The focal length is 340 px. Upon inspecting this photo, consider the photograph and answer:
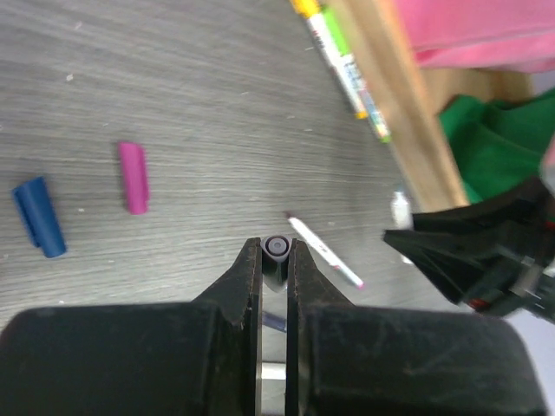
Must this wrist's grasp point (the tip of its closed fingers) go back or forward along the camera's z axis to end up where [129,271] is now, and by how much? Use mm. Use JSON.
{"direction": "forward", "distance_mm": 62}

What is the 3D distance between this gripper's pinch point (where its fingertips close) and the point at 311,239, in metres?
0.15

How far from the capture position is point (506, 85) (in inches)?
17.87

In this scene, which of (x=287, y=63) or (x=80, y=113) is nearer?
(x=80, y=113)

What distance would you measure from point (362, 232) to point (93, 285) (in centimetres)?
25.2

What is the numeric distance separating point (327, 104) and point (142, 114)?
15.8 centimetres

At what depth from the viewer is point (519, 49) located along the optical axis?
0.30 meters

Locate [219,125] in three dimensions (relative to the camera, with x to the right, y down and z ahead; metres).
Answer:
(-0.040, -0.058, 0.234)

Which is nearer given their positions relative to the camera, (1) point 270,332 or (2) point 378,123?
(1) point 270,332

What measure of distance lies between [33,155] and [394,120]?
0.944 feet

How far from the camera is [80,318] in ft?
0.11

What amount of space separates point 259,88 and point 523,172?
0.29m

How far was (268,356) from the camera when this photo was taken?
29.5 centimetres

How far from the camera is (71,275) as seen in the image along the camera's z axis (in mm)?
191

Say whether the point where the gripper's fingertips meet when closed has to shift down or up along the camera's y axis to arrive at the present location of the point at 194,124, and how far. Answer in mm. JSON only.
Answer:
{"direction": "up", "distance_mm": 73}

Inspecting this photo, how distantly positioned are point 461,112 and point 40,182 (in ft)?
1.42

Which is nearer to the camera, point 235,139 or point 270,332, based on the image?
point 235,139

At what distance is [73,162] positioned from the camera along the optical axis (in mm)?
183

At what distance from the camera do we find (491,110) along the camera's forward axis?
17.44 inches

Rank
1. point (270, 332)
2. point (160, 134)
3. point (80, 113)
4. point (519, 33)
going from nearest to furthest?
point (80, 113)
point (160, 134)
point (519, 33)
point (270, 332)

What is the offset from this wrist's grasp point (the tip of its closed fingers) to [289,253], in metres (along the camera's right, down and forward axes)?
(0.007, -0.001, -0.024)

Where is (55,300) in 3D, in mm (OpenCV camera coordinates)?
(-124, 51, 188)

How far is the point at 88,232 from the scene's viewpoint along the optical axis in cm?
19.3

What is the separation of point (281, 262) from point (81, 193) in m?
0.14

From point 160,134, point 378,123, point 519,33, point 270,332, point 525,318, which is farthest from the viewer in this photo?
point 525,318

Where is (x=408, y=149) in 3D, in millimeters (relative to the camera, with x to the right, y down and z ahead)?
(134, -61, 346)

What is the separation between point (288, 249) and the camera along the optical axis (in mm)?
129
